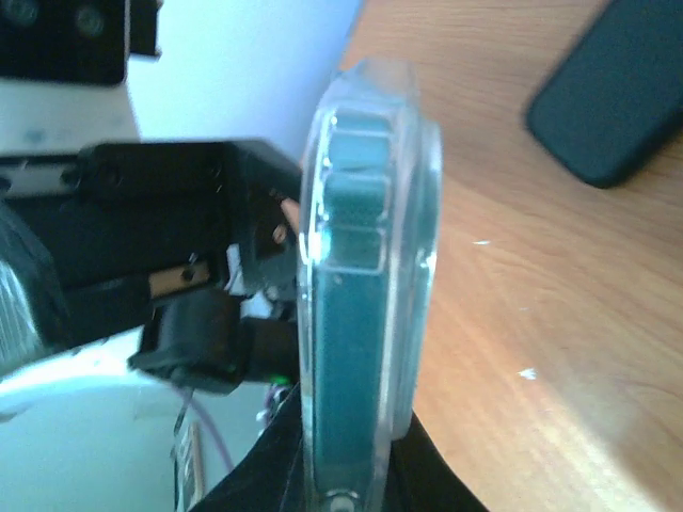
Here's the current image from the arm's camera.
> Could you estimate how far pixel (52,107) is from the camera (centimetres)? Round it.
14
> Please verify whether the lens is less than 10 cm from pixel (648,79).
no
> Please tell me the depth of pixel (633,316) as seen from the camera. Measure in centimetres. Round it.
18
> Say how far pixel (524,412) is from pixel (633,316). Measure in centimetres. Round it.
7
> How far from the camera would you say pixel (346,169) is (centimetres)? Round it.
4
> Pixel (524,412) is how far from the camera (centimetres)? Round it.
21
